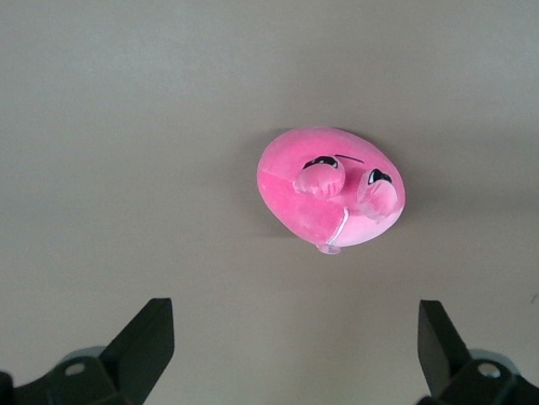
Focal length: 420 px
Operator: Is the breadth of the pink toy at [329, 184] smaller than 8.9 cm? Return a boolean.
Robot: false
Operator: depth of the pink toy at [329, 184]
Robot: roughly 42.4 cm
